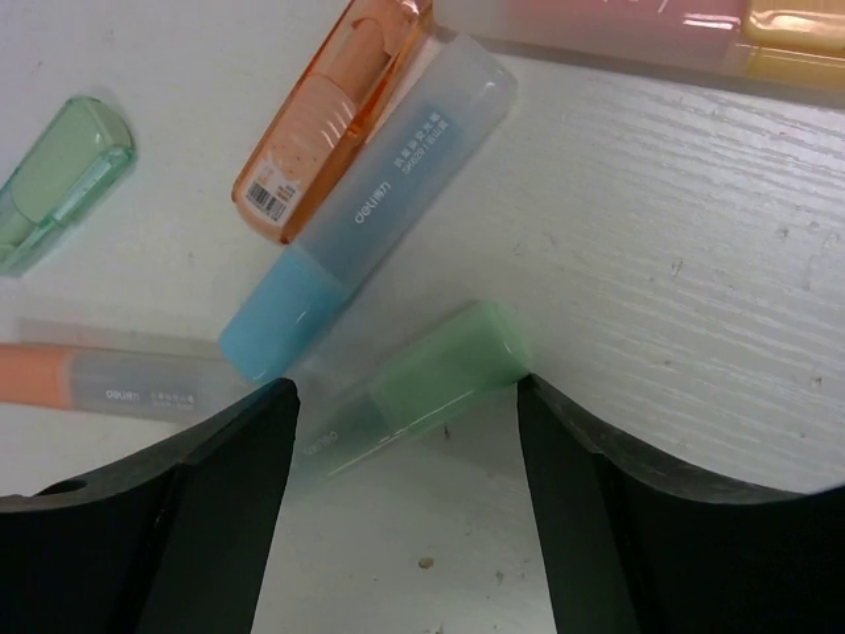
Sweeping the green cap at (473, 355) closer to the blue cap at (297, 300): fingers go on which side of the green cap at (473, 355), left or right, in the camera view?
A. left
B. right
B. right
A box must be placed so both the green cap at (473, 355) and the blue cap at (297, 300) are to its right in the image. Which one should it sit just beside, the blue cap at (297, 300) or the green cap at (473, 355)?
A. the green cap
B. the blue cap
B. the blue cap
